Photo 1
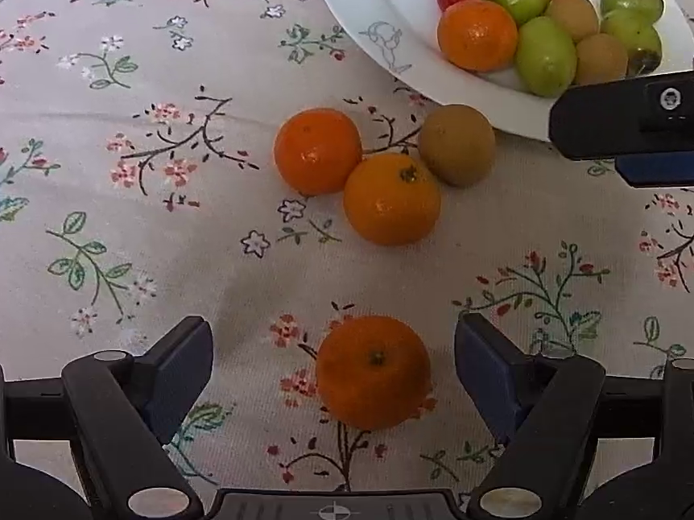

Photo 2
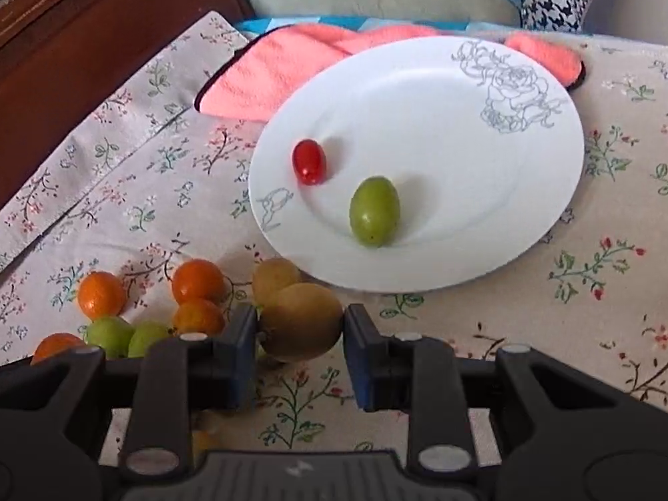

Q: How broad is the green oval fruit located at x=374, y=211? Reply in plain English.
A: The green oval fruit located at x=374, y=211: about 0.03 m.
